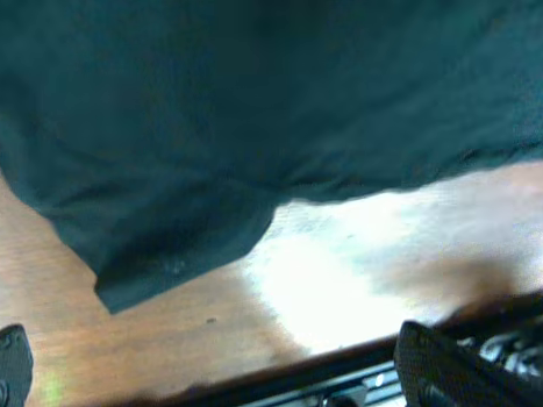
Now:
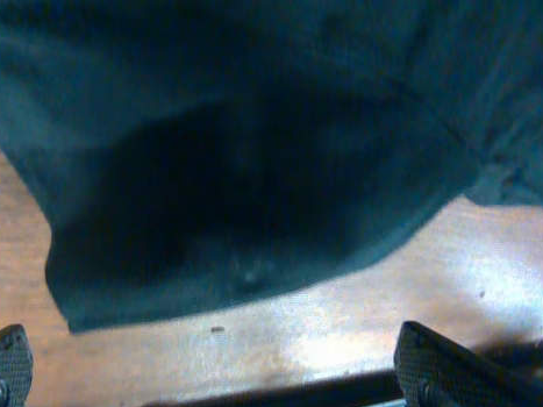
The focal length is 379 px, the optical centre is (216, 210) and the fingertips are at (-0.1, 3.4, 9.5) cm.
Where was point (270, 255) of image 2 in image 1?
[180, 257]
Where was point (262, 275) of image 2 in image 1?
[180, 268]
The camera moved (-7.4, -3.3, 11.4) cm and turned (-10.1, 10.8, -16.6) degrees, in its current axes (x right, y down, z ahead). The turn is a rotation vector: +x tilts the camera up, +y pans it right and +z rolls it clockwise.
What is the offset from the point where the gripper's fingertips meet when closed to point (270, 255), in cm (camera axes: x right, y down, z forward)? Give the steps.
Match in image 1: (180, 257)
Lens distortion: small
Corrected for the turn = (180, 257) rotated by (10.1, -10.8, 16.6) degrees = (104, 168)
Disparity in x = 104 - 270 = -166 px
Pixels from centre = 104 - 216 = -112 px
Depth = (focal length * move right - pixels from centre * move ahead) / disparity = (379 * (-7.4) - (-112) * 11.4) / (-166) = (-2804.6 - (-1276.8)) / (-166) = -1527.8 / (-166) = 9.2 cm
Right of the camera = (x - centre x) * depth / focal length = (270 - 216) * 9.2 / 379 = 1.3 cm
Down from the camera = (y - centre y) * depth / focal length = (255 - 210) * 9.2 / 379 = 1.1 cm
From the fingertips = (right, down, depth) - fingertips = (1.3, 1.1, 9.2) - (-0.1, 3.4, 9.5) = (1.4, -2.3, -0.3) cm
Between the fingers? no
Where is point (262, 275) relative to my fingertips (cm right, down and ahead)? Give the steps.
Match in image 1: (180, 268)
Lens distortion: small
Corrected for the turn = (180, 268) rotated by (10.1, -10.8, 16.6) degrees = (101, 179)
Disparity in x = 101 - 262 = -161 px
Pixels from centre = 101 - 216 = -115 px
Depth = (focal length * move right - pixels from centre * move ahead) / disparity = (379 * (-7.4) - (-115) * 11.4) / (-161) = (-2804.6 - (-1311)) / (-161) = -1493.6 / (-161) = 9.3 cm
Right of the camera = (x - centre x) * depth / focal length = (262 - 216) * 9.3 / 379 = 1.1 cm
Down from the camera = (y - centre y) * depth / focal length = (275 - 210) * 9.3 / 379 = 1.6 cm
From the fingertips = (right, down, depth) - fingertips = (1.1, 1.6, 9.3) - (-0.1, 3.4, 9.5) = (1.2, -1.8, -0.2) cm
Between the fingers? maybe
